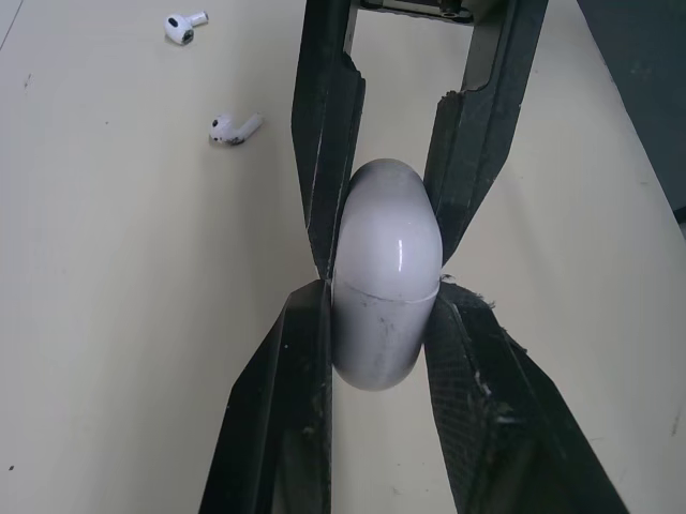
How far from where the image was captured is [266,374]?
6.6 cm

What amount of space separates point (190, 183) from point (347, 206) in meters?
0.165

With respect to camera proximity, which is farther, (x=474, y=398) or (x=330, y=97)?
(x=330, y=97)

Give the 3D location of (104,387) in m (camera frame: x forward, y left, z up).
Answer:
(0.176, 0.101, -0.055)

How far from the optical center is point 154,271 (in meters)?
0.201

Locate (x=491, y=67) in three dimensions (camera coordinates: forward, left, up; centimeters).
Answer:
(8.9, -3.1, 4.0)

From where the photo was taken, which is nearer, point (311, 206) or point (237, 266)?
point (311, 206)

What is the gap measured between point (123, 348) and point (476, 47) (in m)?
0.178

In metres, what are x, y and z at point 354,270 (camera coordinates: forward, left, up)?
(0.077, -0.002, -0.002)

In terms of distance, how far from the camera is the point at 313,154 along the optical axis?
0.307 ft

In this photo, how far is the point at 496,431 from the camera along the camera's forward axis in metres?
0.060

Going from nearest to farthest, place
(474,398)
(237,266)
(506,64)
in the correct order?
(474,398)
(506,64)
(237,266)

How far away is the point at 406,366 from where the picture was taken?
0.273 feet

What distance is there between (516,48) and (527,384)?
0.069 m

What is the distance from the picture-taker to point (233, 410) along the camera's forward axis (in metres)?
0.063

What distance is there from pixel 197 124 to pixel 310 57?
0.170 meters

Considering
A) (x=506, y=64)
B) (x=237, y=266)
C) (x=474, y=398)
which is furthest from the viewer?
(x=237, y=266)

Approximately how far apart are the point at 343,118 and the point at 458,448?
0.069m

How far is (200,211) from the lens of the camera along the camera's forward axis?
0.709ft

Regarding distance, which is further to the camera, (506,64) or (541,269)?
(541,269)

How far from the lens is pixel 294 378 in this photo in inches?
2.52

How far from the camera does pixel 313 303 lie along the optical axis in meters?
0.077

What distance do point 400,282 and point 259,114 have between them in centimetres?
19.7
